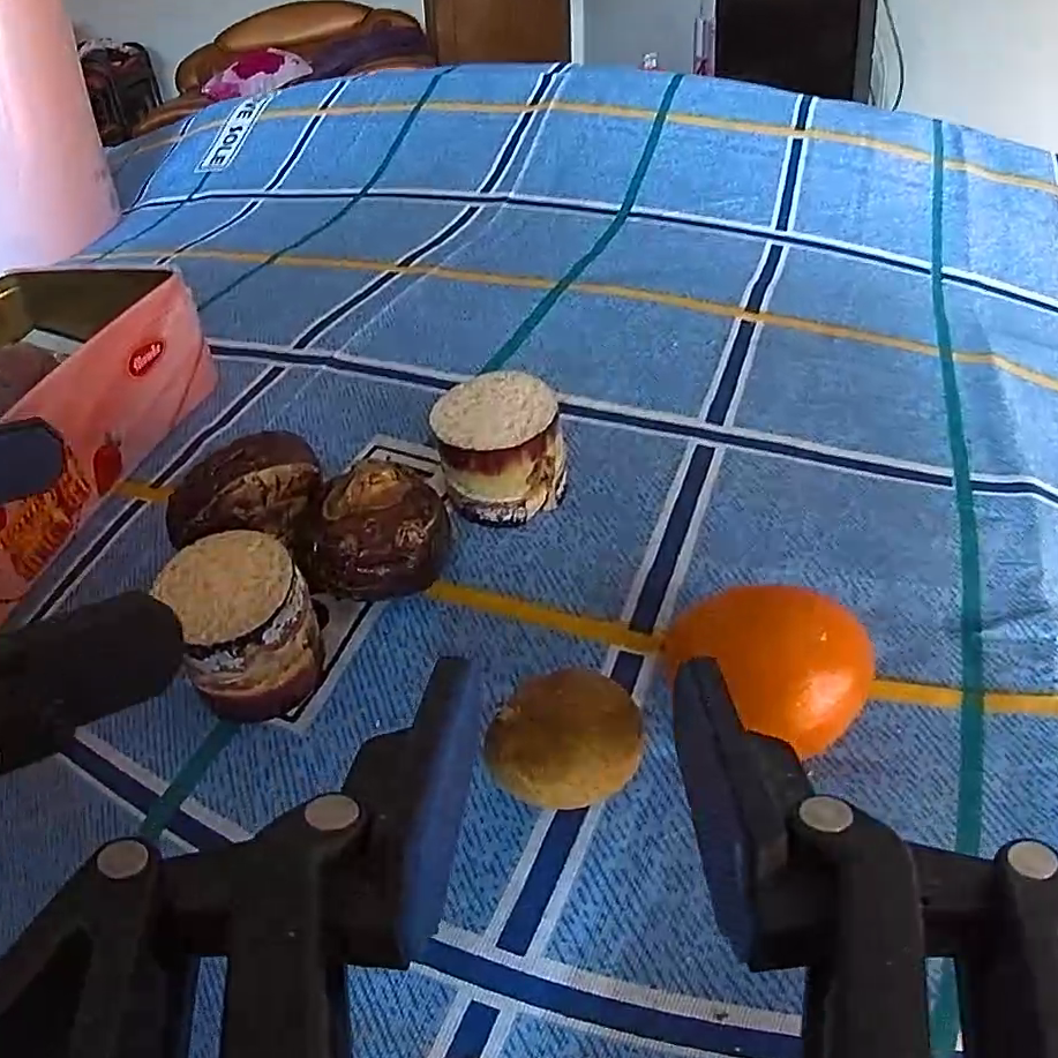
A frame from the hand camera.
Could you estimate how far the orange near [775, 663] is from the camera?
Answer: about 12.0 centimetres
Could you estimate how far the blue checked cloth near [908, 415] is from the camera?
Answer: about 21.5 centimetres
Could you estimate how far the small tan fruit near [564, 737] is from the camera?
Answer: about 11.8 centimetres
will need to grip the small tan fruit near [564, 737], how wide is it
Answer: about 2.7 centimetres
